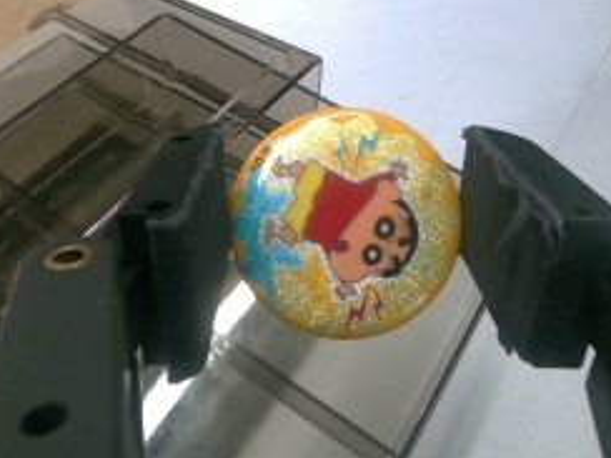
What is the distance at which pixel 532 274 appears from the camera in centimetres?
8.3

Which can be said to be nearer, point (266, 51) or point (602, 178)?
point (266, 51)

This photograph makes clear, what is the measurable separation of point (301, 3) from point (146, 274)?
12.59 inches

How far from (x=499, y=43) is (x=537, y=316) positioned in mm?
307

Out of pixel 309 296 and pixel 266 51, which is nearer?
pixel 309 296

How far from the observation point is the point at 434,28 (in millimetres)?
351

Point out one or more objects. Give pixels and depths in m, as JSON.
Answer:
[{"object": "round cartoon badge", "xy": [346, 223], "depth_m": 0.095}]

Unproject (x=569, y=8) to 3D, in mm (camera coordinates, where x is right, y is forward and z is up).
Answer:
(184, 373, 153)

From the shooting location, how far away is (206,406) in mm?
207

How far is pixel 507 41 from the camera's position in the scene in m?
0.347

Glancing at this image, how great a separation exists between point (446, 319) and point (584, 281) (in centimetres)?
15.6

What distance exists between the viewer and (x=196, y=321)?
85mm

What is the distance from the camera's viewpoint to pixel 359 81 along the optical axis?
1.040ft

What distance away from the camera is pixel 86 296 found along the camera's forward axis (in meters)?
0.069

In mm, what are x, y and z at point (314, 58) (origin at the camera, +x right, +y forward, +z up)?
(3, 165, 52)

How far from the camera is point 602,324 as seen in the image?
0.257 ft

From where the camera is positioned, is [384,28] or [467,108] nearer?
[467,108]
